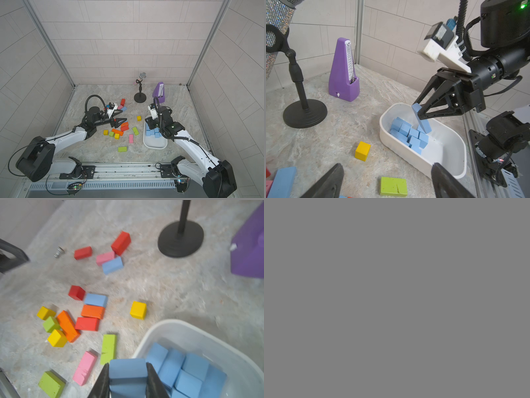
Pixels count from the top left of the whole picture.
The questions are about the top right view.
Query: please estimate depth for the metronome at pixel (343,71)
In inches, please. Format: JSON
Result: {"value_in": 14.5}
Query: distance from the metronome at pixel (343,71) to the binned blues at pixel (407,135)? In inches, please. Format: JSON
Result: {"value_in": 11.4}
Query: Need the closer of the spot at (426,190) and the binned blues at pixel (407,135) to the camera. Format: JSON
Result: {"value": "spot at (426,190)"}
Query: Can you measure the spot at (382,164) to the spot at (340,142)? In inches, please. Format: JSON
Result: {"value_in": 5.0}
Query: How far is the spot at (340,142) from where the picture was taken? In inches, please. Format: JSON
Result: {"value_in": 11.3}
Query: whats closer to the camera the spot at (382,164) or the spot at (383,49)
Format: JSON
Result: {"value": "spot at (382,164)"}
